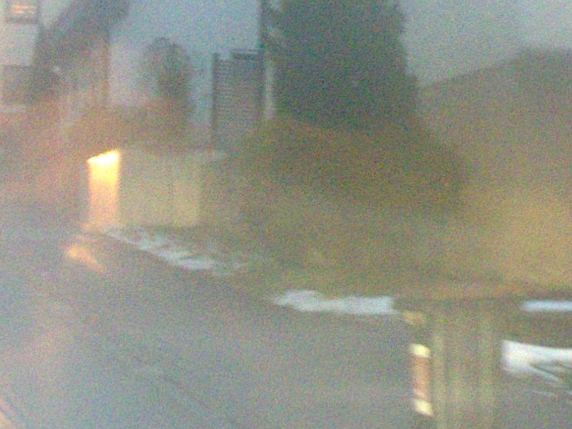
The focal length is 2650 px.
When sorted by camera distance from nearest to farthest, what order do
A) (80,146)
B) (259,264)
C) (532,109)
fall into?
(532,109)
(259,264)
(80,146)

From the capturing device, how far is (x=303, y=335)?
72.9 feet

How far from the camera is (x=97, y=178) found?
49766 mm

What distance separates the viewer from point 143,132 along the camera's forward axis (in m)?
51.8

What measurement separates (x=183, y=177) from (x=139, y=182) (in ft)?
2.79

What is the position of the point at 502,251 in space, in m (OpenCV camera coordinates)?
(2.23, 0.38, 27.39)

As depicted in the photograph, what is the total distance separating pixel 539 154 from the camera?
2636 centimetres

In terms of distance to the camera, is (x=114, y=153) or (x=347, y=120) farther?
(x=114, y=153)

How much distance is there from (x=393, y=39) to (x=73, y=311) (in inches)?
169

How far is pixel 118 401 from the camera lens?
17.3m

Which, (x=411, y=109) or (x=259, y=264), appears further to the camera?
(x=259, y=264)

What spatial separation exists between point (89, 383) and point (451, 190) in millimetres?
9599

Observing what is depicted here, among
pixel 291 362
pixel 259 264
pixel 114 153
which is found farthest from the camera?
pixel 114 153

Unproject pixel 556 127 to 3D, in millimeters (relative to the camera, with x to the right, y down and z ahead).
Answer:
(2693, -857, 26457)

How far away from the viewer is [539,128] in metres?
26.4

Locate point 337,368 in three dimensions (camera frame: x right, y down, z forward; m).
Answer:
(0.38, 1.11, 19.24)

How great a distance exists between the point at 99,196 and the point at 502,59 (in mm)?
22309

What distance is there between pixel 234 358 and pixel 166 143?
2329 cm

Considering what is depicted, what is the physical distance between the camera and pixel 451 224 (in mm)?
27384

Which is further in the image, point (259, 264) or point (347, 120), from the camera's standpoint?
point (259, 264)

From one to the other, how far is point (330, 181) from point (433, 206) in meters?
1.08

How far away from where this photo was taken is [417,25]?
2697cm

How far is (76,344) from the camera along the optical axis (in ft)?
70.8
